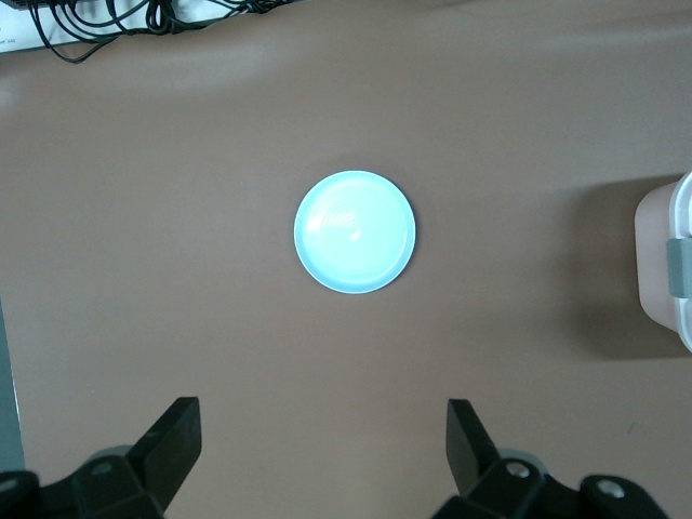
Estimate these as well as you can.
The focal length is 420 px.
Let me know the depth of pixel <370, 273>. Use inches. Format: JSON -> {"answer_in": 25.3}
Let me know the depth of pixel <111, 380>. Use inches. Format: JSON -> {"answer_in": 28.8}
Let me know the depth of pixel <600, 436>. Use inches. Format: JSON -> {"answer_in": 24.3}
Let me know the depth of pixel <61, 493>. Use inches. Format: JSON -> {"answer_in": 4.0}
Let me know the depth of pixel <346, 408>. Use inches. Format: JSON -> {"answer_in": 26.5}
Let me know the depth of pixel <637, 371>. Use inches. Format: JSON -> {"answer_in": 23.7}
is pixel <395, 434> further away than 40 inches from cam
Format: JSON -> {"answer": false}
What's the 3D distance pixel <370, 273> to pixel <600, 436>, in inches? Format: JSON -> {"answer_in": 16.5}
